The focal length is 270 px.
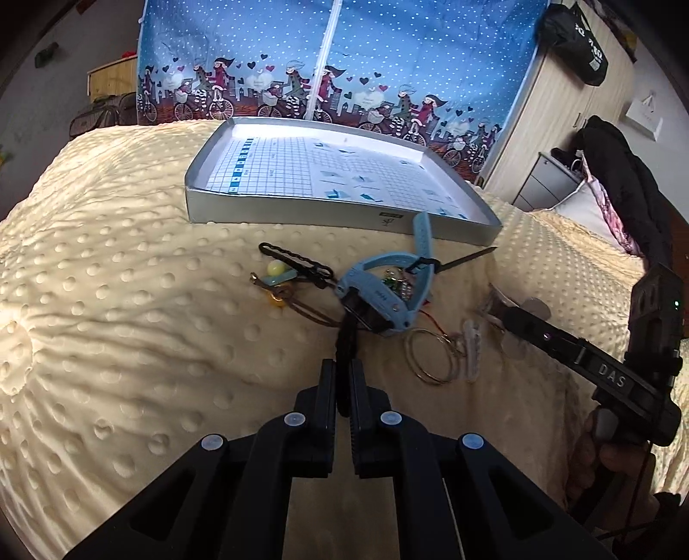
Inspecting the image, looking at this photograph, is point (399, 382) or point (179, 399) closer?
point (179, 399)

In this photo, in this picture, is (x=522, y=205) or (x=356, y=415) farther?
(x=522, y=205)

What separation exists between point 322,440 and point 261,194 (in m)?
0.184

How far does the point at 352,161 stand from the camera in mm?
344

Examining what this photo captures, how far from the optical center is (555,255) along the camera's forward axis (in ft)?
1.028

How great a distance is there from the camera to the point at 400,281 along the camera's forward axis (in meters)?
0.214

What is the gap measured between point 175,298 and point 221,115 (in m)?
0.966

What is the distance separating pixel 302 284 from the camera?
18.4 centimetres

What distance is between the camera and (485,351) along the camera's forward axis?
7.49 inches

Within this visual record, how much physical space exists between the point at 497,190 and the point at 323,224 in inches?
49.02

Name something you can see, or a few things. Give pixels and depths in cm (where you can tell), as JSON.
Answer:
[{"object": "light blue watch", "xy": [383, 289], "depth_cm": 16.6}, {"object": "yellow-bead clip", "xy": [276, 274], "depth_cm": 16.4}, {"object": "wardrobe", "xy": [560, 121]}, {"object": "black chain", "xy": [297, 261]}, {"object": "dimpled cream blanket", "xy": [108, 302]}, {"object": "blue printed curtain", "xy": [345, 56]}]

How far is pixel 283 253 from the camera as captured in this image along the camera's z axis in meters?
0.192

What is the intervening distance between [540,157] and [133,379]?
1492mm

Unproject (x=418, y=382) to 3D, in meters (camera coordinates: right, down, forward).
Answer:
(0.051, 0.053, 0.160)

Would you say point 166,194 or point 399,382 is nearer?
point 399,382

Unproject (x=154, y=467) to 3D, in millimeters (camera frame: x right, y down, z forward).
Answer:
(-81, 73, 77)

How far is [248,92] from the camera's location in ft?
2.195

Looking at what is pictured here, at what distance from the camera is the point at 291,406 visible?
13.3 cm
